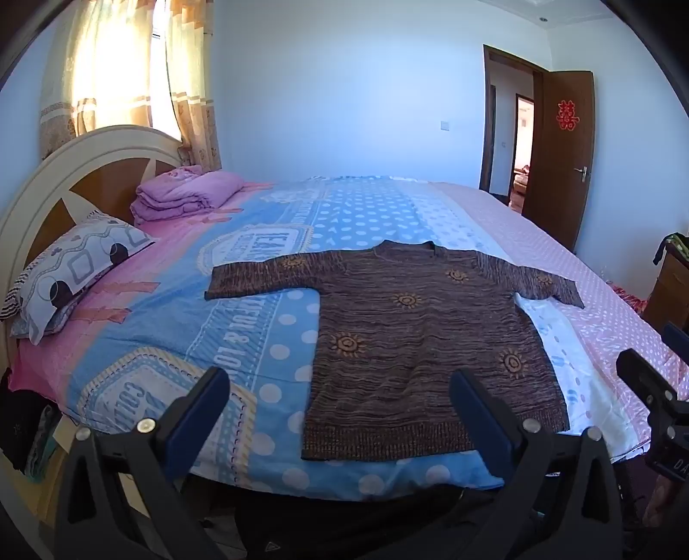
<question>depth of the point at column 147, row 176</question>
<answer>1039 millimetres.</answer>
<question>Check which of the point at column 536, row 395 and the point at column 467, row 278 is farther from the camera.</question>
<answer>The point at column 467, row 278.</answer>
<question>Distance of the point at column 161, row 447 relative to the point at column 477, row 87?</question>
<answer>2947 millimetres.</answer>
<question>What is the depth value of the point at column 497, row 244?</question>
<answer>695 millimetres.</answer>
<question>What's the as-the-crow-flies distance from the point at column 147, row 176 to the point at column 361, row 344?</question>
<answer>1416 millimetres.</answer>
